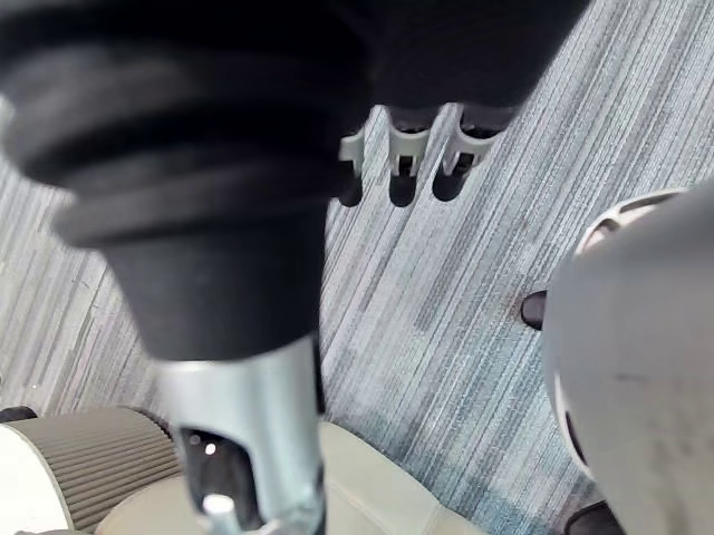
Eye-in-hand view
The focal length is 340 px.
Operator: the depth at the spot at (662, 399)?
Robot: approximately 124 mm
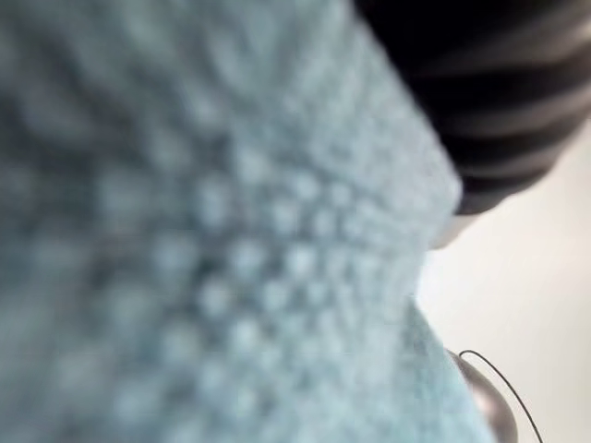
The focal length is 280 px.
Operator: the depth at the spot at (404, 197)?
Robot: approximately 70 mm
